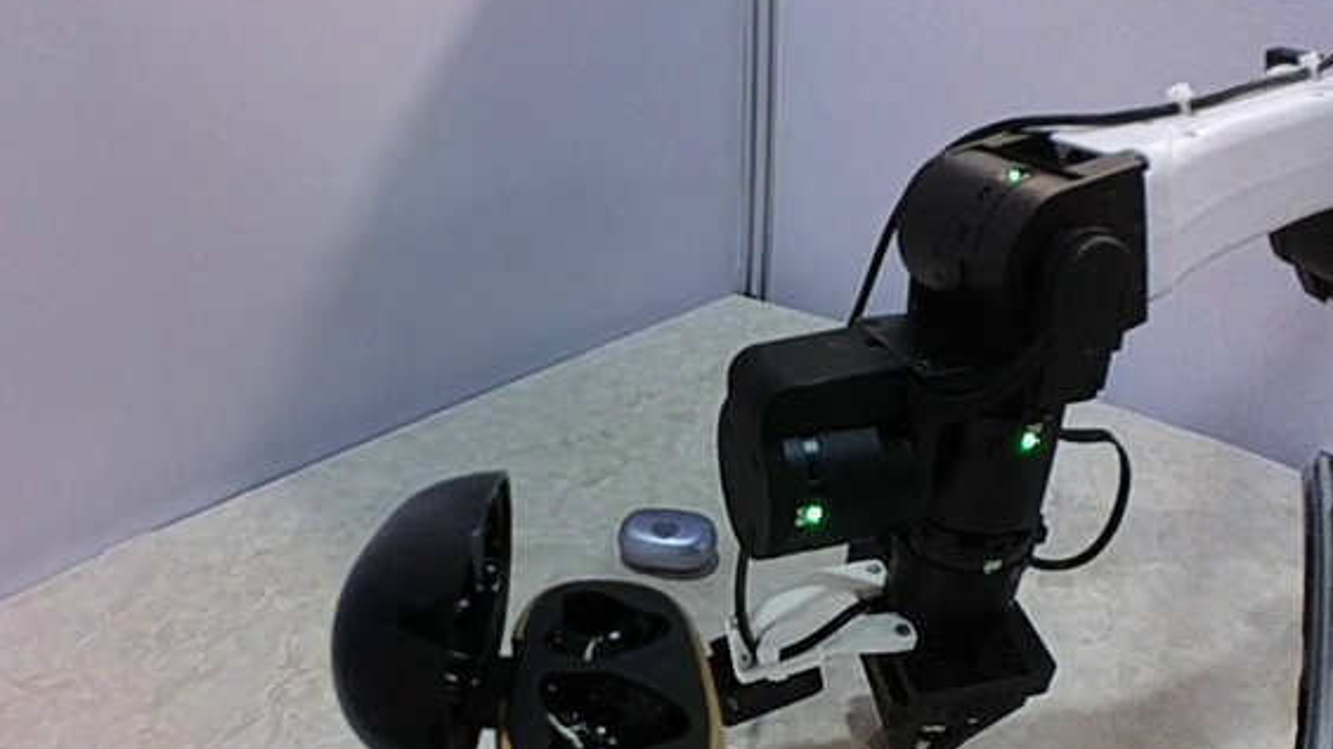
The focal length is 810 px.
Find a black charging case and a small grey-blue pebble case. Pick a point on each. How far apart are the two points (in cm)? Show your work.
Black charging case: at (601, 712), depth ≈ 7.9 cm
Small grey-blue pebble case: at (670, 539), depth ≈ 49.9 cm
Difference in the image plane ≈ 6.6 cm
Depth difference = 49.9 − 7.9 = 42.0 cm
Distance = √(difference in the image plane² + depth difference²) = √(6.6² + 42.0²) = 42.5 cm
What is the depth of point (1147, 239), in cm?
22.1
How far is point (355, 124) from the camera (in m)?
0.59
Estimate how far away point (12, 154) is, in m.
0.41
